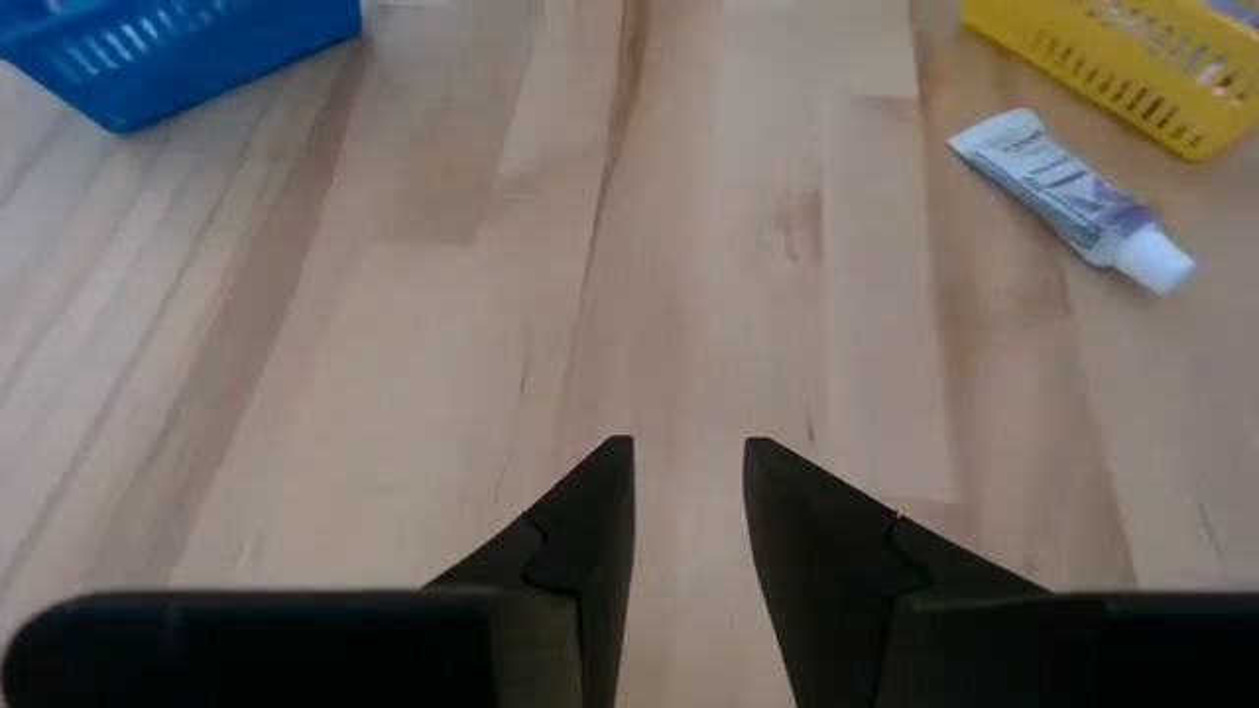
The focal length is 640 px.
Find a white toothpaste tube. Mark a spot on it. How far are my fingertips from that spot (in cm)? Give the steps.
Where the fingertips would meet: pixel (693, 471), depth: about 11.0 cm
White toothpaste tube: pixel (1073, 197), depth: about 24.5 cm
Forward = object depth - fingertip depth = 24.5 - 11.0 = 13.5 cm
Right of the fingertips: about 16.0 cm
Down from the fingertips: about -8.2 cm
Total distance = sqrt(forward^2 + right^2 + down^2) = sqrt(13.5^2 + 16.0^2 + (-8.2)^2) = 22.5 cm
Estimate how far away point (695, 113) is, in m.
0.289
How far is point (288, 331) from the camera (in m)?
0.238
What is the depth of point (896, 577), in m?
0.061
